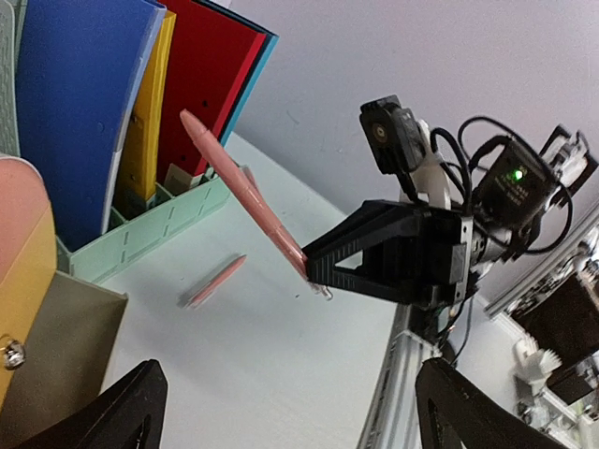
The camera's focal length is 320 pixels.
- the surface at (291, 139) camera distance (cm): 78.9
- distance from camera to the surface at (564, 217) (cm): 58.0
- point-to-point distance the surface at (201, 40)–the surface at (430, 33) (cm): 50.4
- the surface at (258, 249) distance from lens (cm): 53.7
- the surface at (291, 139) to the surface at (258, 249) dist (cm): 36.0
